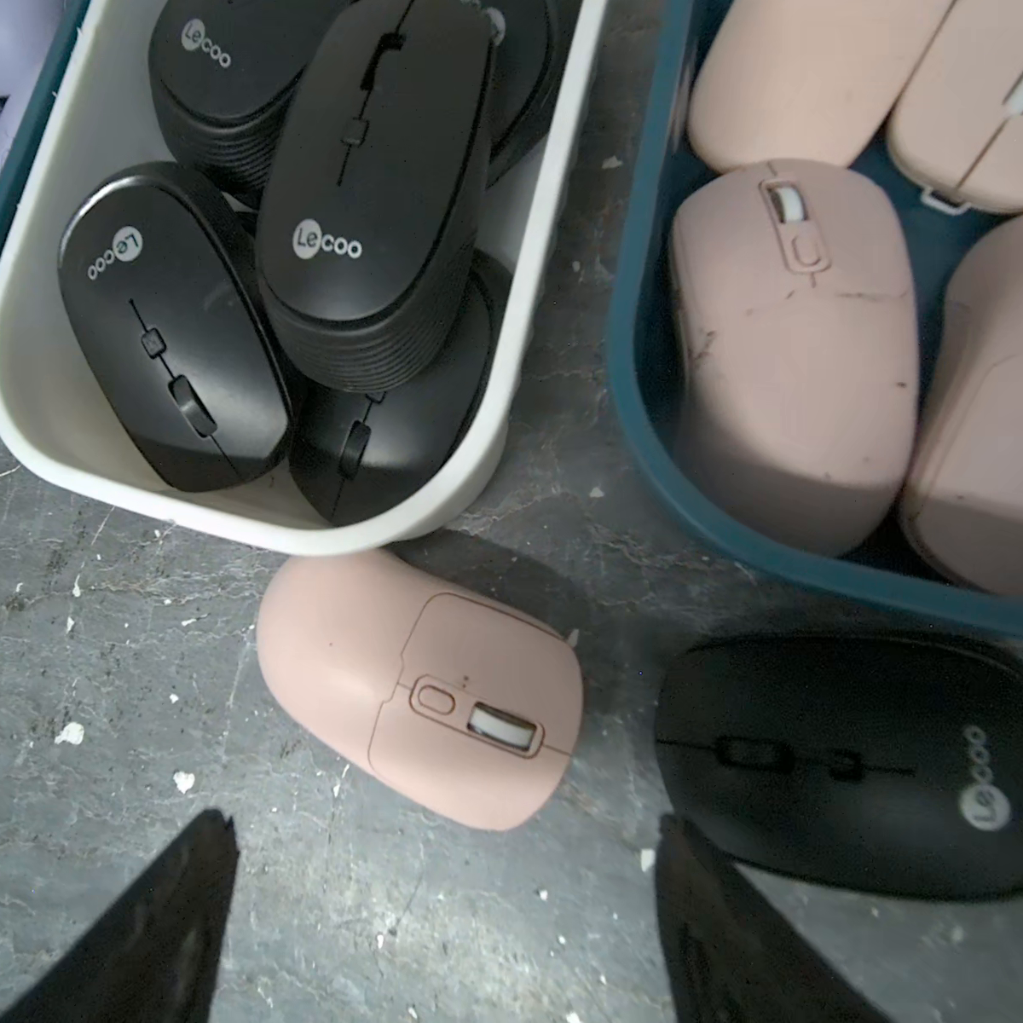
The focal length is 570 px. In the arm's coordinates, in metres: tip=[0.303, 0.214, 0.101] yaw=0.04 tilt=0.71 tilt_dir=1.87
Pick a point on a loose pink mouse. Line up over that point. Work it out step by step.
Loose pink mouse: at (415, 690)
Spot straight below the gripper: (503, 764)
Error right in the picture ≈ -0.022 m
Error up in the picture ≈ 0.019 m
Picture right, in the arm's axes = (cos(yaw), sin(yaw)) = (cos(0.04), sin(0.04)) = (0.999, 0.040)
Picture up, in the arm's axes = (-sin(yaw), cos(yaw)) = (-0.040, 0.999)
Move = error right × picture right + error up × picture up = -0.022 × (0.999, 0.040) + 0.019 × (-0.040, 0.999) = (-0.023, 0.018) m
Goal = tip + move = (0.303, 0.214) + (-0.023, 0.018) = (0.280, 0.232) m
Distance to move = √((-0.023)² + 0.018²) = 0.029 m
Already lined up (within 0.02 m)? 0.029 ≥ 0.02, so no
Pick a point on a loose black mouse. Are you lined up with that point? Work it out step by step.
Loose black mouse: at (875, 762)
Spot straight below the gripper: (503, 764)
Error right in the picture ≈ 0.089 m
Error up in the picture ≈ 0.005 m
Picture right, in the arm's axes = (cos(yaw), sin(yaw)) = (cos(0.04), sin(0.04)) = (0.999, 0.040)
Picture up, in the arm's axes = (-sin(yaw), cos(yaw)) = (-0.040, 0.999)
Move = error right × picture right + error up × picture up = 0.089 × (0.999, 0.040) + 0.005 × (-0.040, 0.999) = (0.089, 0.009) m
Goal = tip + move = (0.303, 0.214) + (0.089, 0.009) = (0.392, 0.223) m
Distance to move = √(0.089² + 0.009²) = 0.089 m
Lined up (within 0.02 m)? 0.089 ≥ 0.02, so no
